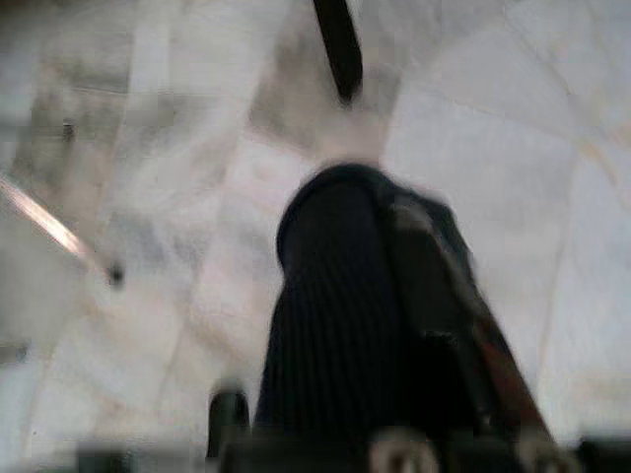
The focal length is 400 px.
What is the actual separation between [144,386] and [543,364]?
2.184 feet

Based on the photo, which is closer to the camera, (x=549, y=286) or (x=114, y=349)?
(x=549, y=286)

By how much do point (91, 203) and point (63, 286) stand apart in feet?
0.611

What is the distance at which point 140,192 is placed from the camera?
2.795 feet

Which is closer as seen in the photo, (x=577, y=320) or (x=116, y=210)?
(x=577, y=320)

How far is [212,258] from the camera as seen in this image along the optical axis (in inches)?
29.76

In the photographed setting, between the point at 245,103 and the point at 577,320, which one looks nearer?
the point at 577,320

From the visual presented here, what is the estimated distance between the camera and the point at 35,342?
80.9 cm

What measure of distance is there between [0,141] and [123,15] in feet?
1.487

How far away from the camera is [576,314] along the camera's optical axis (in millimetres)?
584

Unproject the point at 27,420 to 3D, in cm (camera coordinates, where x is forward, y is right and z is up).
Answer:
(75.9, -54.9, -36.3)

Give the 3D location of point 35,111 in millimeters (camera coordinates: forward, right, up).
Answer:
(1011, -713, 303)

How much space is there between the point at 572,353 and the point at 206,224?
0.652 metres

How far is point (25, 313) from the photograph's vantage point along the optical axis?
83.8cm

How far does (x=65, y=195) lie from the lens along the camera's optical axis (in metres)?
0.902

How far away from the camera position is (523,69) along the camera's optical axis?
2.377 feet

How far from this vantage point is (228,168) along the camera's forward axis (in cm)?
81.3

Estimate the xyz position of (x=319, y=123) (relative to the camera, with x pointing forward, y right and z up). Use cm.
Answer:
(79.2, 1.1, 21.3)

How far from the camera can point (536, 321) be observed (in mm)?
595

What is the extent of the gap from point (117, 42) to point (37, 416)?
88.0 cm

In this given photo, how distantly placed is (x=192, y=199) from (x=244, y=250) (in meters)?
0.168
